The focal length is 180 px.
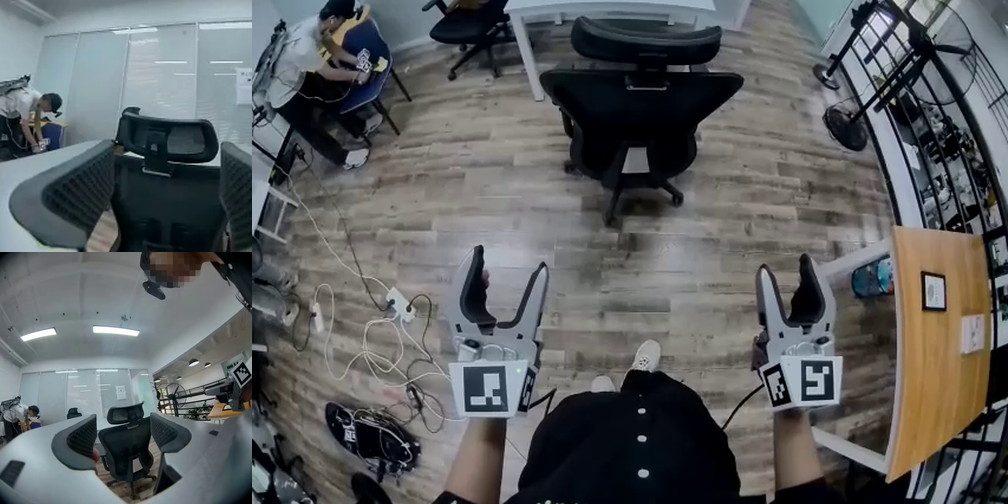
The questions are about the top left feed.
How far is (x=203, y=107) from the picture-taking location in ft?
6.951

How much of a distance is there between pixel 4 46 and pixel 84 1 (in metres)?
1.665

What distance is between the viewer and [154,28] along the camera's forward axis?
233.5cm

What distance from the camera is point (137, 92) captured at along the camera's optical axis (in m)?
2.517

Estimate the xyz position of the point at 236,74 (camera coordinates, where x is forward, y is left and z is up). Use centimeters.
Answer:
(188.3, -129.6, 54.2)

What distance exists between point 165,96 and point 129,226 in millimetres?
1821

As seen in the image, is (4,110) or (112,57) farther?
(112,57)

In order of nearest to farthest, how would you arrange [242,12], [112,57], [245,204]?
1. [245,204]
2. [242,12]
3. [112,57]

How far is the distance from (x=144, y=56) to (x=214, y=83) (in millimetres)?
1033

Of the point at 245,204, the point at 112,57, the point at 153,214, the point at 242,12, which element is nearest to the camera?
the point at 245,204

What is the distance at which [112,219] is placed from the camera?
1.758 m

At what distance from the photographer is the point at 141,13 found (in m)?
2.402

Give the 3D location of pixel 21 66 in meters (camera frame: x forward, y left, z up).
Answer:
(3.283, 1.992, 0.962)

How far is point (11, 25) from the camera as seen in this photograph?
2964mm

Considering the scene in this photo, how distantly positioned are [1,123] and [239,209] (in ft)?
7.744

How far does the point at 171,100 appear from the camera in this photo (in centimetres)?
230.0

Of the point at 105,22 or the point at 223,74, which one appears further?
the point at 105,22

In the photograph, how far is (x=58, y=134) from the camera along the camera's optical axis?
2.235 metres

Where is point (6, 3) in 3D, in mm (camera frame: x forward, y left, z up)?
(2769, 2353, 2014)

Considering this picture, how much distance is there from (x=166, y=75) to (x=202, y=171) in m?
1.954

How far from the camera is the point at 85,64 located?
2.918 meters

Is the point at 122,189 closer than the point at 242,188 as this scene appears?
No

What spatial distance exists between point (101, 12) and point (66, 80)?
1.285 meters
